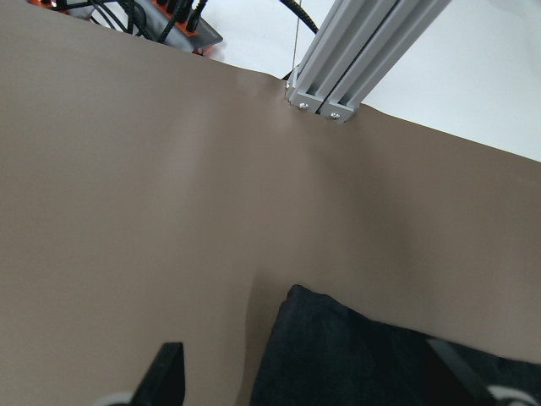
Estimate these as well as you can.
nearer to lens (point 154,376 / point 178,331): point 154,376
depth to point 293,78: 15 inches
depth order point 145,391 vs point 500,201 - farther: point 500,201
